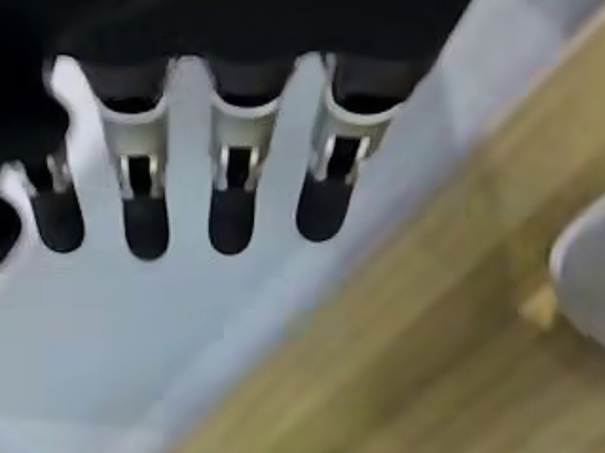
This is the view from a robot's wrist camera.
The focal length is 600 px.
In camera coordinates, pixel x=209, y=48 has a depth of 0.082 metres.
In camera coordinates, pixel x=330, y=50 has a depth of 0.089 metres.
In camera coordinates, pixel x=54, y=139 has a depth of 0.062 metres.
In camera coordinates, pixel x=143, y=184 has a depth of 0.162 metres.
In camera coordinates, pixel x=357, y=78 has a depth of 0.117 metres.
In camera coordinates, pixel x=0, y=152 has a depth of 0.056 metres.
